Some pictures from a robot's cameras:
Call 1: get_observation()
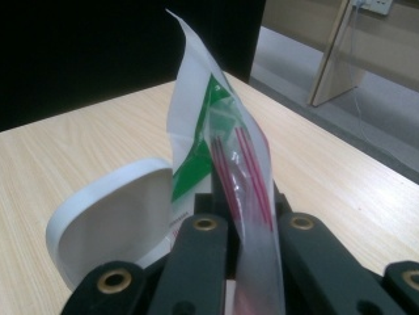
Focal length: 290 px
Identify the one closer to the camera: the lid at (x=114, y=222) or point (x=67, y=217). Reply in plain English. Measured from the camera, the closer of the lid at (x=114, y=222) and point (x=67, y=217) is point (x=67, y=217).
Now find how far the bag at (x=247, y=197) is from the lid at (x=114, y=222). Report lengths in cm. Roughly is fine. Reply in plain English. As the crow flies, the lid at (x=114, y=222) to the bag at (x=247, y=197) is 8 cm.
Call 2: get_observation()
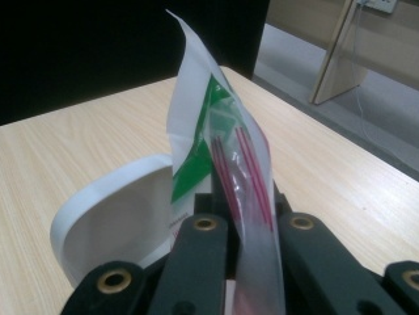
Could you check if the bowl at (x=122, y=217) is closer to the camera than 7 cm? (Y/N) N.
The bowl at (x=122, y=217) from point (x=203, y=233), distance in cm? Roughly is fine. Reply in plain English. The segment joining the bowl at (x=122, y=217) and point (x=203, y=233) has a length of 8 cm.
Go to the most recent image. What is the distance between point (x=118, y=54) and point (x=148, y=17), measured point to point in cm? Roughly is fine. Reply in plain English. Point (x=148, y=17) lies at a distance from point (x=118, y=54) of about 11 cm.
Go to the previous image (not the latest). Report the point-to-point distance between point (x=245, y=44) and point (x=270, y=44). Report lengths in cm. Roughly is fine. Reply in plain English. Point (x=245, y=44) and point (x=270, y=44) are 131 cm apart.
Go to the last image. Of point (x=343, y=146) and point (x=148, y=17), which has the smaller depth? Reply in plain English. Comparing point (x=343, y=146) and point (x=148, y=17), the smaller distance from the camera belongs to point (x=343, y=146).
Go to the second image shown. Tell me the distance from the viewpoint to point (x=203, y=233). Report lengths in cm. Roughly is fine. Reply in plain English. Looking through the camera, point (x=203, y=233) is about 7 cm away.
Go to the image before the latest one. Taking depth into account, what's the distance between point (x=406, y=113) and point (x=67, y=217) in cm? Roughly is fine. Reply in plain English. The distance of point (x=406, y=113) from point (x=67, y=217) is about 218 cm.
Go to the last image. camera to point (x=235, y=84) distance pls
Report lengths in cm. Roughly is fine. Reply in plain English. The z-distance from the camera to point (x=235, y=84) is 55 cm.
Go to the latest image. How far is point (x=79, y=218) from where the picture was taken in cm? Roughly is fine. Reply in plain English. As far as I can tell, point (x=79, y=218) is 11 cm from the camera.
